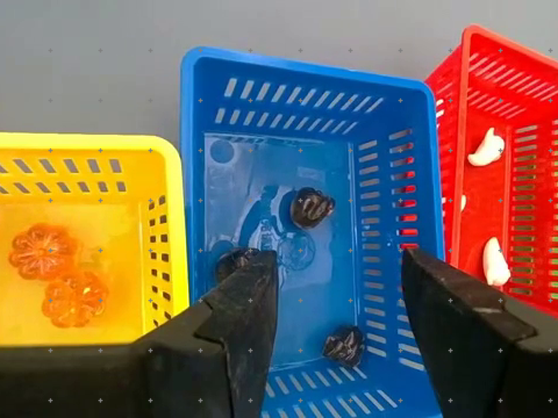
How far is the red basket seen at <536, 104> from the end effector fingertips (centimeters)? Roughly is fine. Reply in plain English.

The red basket seen at <536, 104> sits 22 cm from the gripper's fingertips.

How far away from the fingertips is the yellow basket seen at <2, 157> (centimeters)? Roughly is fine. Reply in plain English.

The distance separating the yellow basket seen at <2, 157> from the fingertips is 11 cm.

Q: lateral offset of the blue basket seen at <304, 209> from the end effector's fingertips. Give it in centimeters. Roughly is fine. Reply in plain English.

Lining my fingers up with the blue basket seen at <304, 209> takes a sideways move of 1 cm to the left.

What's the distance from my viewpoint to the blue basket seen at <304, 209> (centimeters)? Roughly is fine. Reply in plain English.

Measured from the camera, the blue basket seen at <304, 209> is 19 cm away.

